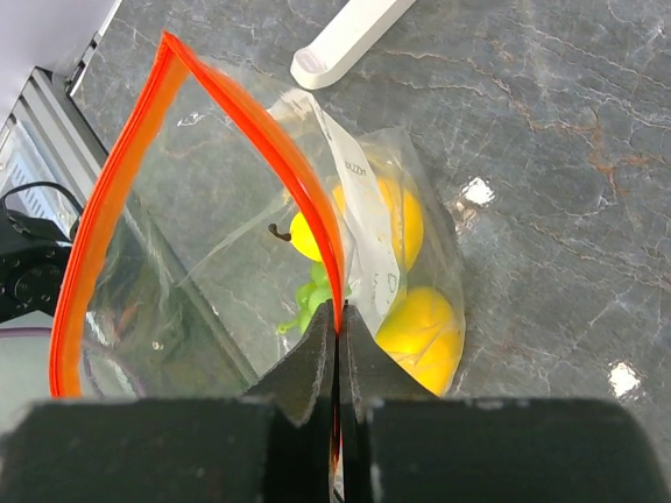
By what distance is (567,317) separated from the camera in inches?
10.96

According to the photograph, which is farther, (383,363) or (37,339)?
(37,339)

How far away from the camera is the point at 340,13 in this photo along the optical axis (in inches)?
13.31

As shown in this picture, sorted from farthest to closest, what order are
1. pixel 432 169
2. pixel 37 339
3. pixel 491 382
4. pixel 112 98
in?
pixel 37 339, pixel 112 98, pixel 432 169, pixel 491 382

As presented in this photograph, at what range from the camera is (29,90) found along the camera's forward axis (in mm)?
576

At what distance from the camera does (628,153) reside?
10.42 inches

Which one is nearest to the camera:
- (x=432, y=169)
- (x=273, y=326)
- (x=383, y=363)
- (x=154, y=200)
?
(x=383, y=363)

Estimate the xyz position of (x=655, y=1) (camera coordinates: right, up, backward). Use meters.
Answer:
(0.187, 0.146, -0.260)

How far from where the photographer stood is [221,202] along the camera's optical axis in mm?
428

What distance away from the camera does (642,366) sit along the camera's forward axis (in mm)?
259

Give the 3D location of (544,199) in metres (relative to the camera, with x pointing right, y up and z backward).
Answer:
(0.133, 0.033, -0.286)

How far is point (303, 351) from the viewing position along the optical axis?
0.104 m

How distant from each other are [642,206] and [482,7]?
16.8 cm

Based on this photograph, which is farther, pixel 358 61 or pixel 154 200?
pixel 154 200

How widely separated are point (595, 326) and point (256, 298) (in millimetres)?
264

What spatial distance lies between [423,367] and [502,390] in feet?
0.214

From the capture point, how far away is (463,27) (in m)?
0.314

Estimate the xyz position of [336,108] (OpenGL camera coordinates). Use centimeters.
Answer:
(0.1, 11.3, -36.1)

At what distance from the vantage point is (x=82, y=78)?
527 millimetres

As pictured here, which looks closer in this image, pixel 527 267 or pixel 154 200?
pixel 527 267

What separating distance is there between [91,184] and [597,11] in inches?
19.63

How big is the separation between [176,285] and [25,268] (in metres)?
0.128

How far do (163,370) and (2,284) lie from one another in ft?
0.527
